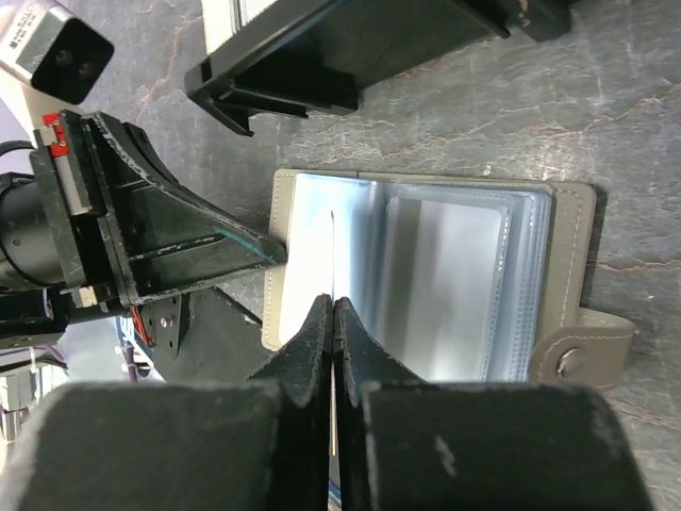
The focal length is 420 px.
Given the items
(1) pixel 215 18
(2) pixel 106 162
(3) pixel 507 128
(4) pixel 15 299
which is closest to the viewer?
(3) pixel 507 128

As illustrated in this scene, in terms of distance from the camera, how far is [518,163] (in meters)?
0.151

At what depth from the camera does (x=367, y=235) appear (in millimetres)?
188

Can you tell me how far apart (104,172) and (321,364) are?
0.590 feet

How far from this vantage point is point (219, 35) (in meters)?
0.174

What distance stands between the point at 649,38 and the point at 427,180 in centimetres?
8.3

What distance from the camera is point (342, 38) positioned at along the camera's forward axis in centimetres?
13.4

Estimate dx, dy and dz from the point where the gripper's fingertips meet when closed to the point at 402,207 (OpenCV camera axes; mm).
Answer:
(29, -39, 26)

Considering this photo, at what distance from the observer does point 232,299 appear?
0.967ft

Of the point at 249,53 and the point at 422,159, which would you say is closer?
the point at 249,53

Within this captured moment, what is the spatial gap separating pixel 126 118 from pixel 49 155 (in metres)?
0.218

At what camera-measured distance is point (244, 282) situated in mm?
281

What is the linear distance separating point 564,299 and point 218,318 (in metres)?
0.235

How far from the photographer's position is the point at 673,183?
0.121 metres

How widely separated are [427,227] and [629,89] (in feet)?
0.257

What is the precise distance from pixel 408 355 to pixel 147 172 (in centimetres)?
15.9

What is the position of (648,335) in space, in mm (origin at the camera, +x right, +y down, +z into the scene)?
(97, 25, 129)

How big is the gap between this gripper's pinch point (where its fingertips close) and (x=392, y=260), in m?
0.044

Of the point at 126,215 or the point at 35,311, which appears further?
the point at 35,311

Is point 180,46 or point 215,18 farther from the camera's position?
point 180,46

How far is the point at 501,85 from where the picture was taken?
0.498 feet

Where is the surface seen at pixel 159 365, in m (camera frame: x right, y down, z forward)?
(-0.164, 0.099, 0.379)

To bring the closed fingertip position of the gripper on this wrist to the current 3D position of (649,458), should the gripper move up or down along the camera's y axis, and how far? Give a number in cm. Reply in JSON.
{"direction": "down", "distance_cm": 4.7}

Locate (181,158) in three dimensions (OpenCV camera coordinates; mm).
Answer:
(-123, -77, 324)

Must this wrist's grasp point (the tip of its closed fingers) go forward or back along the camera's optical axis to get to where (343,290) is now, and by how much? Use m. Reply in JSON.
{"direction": "forward", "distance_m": 0.053}

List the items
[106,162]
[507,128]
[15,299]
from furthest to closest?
[15,299] → [106,162] → [507,128]

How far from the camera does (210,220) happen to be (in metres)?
0.226
